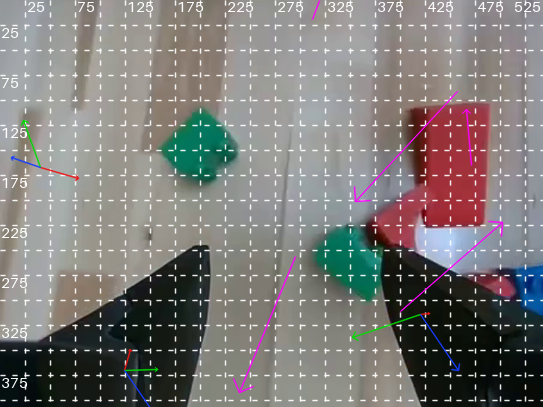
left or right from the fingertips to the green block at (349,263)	right
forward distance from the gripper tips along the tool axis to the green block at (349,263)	2.3 inches
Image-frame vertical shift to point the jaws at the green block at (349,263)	down
